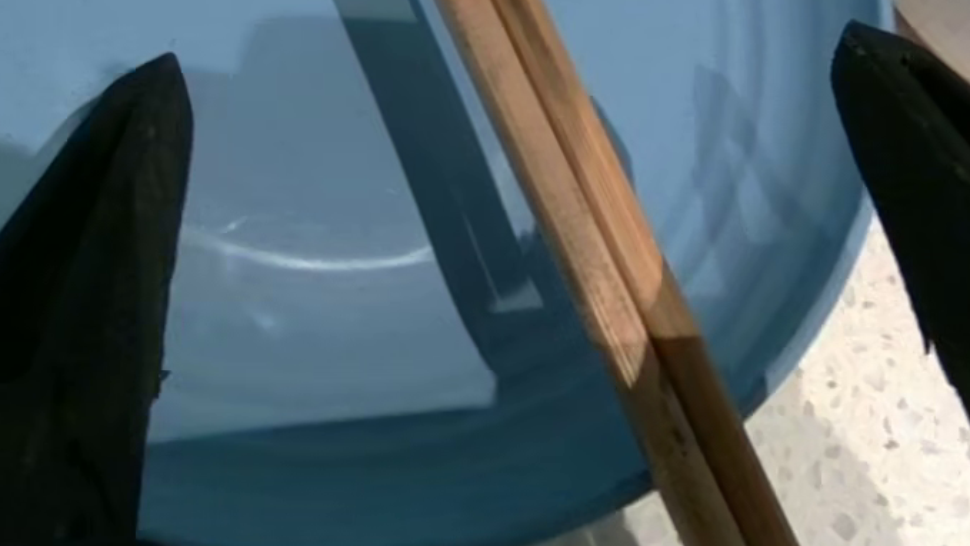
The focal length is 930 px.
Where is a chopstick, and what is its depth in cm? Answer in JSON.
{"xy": [713, 485], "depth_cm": 11.8}
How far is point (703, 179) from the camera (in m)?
0.164
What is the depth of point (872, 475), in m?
0.173
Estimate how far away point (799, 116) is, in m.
0.164
